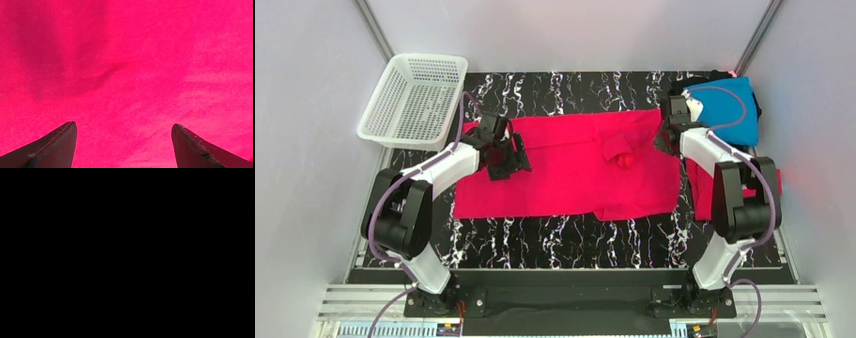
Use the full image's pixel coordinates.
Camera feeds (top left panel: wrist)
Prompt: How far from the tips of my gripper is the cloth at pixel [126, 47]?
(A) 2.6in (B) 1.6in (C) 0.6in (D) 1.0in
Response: (A) 2.6in

